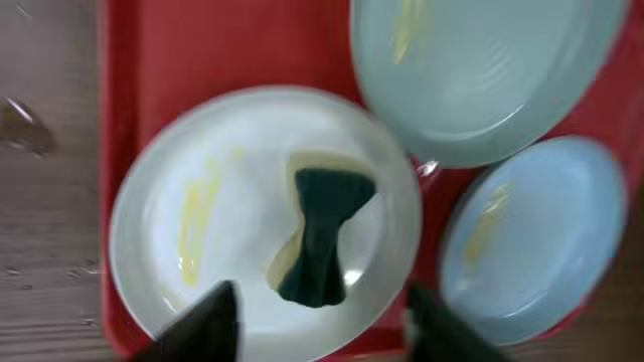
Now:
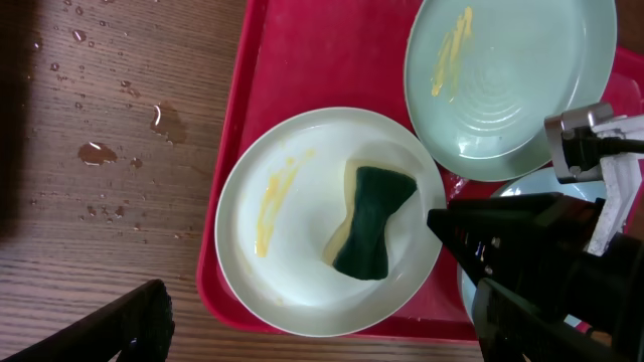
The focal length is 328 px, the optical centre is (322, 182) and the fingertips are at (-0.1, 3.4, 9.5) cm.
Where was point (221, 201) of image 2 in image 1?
[118, 226]
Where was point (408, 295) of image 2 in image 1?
[373, 316]
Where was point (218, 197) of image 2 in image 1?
[111, 221]
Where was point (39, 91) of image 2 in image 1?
out of view
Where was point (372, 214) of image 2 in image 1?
[322, 228]
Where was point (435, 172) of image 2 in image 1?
[401, 164]
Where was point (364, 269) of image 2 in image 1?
[316, 296]
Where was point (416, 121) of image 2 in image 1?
[372, 94]
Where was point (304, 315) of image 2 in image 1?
[251, 346]
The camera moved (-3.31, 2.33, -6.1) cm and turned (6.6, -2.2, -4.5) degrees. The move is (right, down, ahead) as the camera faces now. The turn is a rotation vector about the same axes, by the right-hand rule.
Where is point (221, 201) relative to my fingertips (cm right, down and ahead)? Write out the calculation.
Match in image 1: (118, 226)
Lens distortion: small
With the camera's turn undone = (118, 226) rotated by (-6.6, 2.2, 4.5) degrees = (127, 248)
Parallax in x = 127 - 221 = -94 px
Pixels from centre = 127 - 322 = -195 px
Depth = (focal length * move right - pixels from centre * move ahead) / parallax = (328 * (-3.31) - (-195) * (-6.1)) / (-94) = (-1085.68 - 1189.5) / (-94) = -2275.18 / (-94) = 24.2 cm
Right of the camera = (x - centre x) * depth / focal length = (221 - 322) * 24.2 / 328 = -7.5 cm
Down from the camera = (y - centre y) * depth / focal length = (201 - 182) * 24.2 / 328 = 1.4 cm
Offset = (right, down, depth) - fingertips = (-7.5, 1.4, 24.2) - (-0.1, 3.4, 9.5) = (-7.4, -2.0, 14.7) cm
Between the fingers? no
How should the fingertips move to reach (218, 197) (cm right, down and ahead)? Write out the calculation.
Match in image 1: (111, 221)
Lens distortion: small
With the camera's turn undone = (111, 221) rotated by (-6.6, 2.2, 4.5) degrees = (121, 242)
Parallax in x = 121 - 218 = -97 px
Pixels from centre = 121 - 322 = -201 px
Depth = (focal length * move right - pixels from centre * move ahead) / parallax = (328 * (-3.31) - (-201) * (-6.1)) / (-97) = (-1085.68 - 1226.1) / (-97) = -2311.78 / (-97) = 23.8 cm
Right of the camera = (x - centre x) * depth / focal length = (218 - 322) * 23.8 / 328 = -7.5 cm
Down from the camera = (y - centre y) * depth / focal length = (197 - 182) * 23.8 / 328 = 1.1 cm
Offset = (right, down, depth) - fingertips = (-7.5, 1.1, 23.8) - (-0.1, 3.4, 9.5) = (-7.4, -2.3, 14.3) cm
Between the fingers? no
